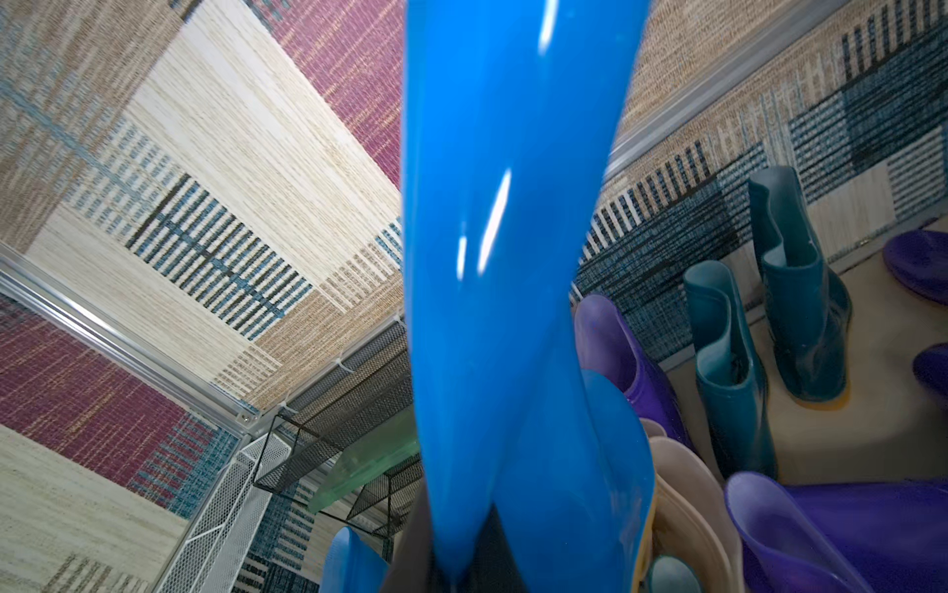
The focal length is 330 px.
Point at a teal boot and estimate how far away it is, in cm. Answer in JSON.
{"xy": [808, 301], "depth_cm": 32.6}
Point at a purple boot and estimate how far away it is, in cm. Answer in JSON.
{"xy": [610, 351], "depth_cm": 38.7}
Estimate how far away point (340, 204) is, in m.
0.46
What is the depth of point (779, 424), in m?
0.46
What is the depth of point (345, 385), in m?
0.57
